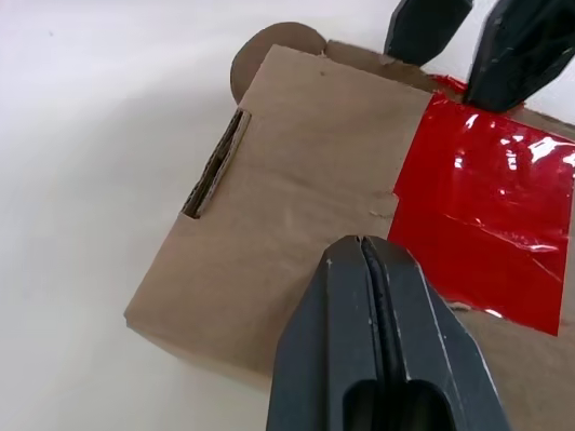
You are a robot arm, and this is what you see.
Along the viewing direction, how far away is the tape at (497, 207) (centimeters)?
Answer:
The depth is 10.9 centimeters.
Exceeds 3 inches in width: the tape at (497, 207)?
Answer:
no
